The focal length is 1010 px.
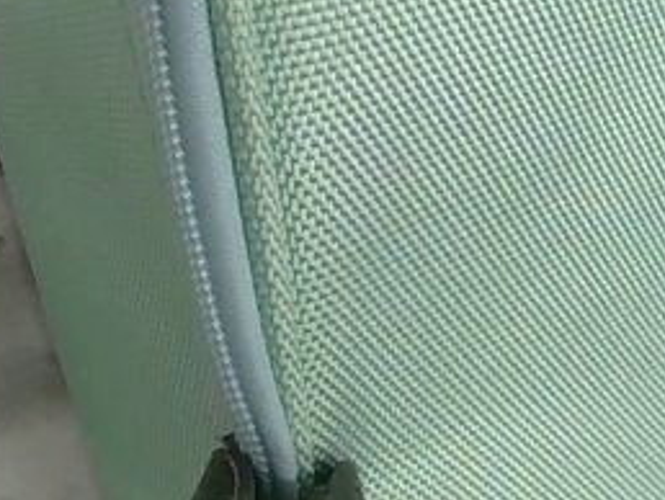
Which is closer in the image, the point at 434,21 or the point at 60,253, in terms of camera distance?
the point at 434,21

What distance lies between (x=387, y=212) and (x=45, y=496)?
0.113 metres

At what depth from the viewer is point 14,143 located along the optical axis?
0.176 m

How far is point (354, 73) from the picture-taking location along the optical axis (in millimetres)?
129

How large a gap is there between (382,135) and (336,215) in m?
0.012

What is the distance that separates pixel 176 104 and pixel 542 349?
0.070m

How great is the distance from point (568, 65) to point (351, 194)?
0.136 feet

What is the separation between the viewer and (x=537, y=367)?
157mm

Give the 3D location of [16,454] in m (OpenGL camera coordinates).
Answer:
(-0.064, -0.042, -0.202)

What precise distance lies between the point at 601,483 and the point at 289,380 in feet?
0.226

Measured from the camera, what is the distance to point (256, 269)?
12.7cm

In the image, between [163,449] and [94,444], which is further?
[94,444]

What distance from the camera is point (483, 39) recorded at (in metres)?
0.140

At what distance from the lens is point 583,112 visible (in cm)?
15.3

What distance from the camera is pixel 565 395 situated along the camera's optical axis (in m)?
0.162

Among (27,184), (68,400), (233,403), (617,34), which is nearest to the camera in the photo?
(233,403)

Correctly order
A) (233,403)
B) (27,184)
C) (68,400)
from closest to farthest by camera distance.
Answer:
1. (233,403)
2. (27,184)
3. (68,400)

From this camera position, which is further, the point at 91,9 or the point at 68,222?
the point at 68,222

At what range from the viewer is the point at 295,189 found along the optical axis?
0.127m

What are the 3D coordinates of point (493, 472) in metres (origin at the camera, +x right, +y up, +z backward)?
(0.025, -0.035, -0.155)

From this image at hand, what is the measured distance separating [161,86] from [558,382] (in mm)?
79

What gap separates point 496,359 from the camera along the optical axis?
15.2 cm

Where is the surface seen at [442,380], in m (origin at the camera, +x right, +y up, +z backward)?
(0.016, -0.019, -0.146)
